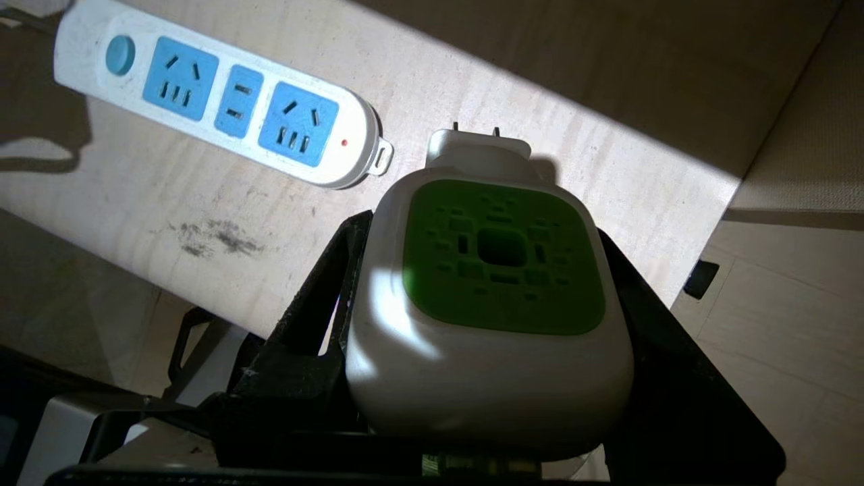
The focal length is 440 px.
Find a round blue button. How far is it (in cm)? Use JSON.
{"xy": [120, 55], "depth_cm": 22.0}
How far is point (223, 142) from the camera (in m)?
0.222
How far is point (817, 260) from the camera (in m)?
0.868
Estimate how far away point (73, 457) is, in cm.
43.2
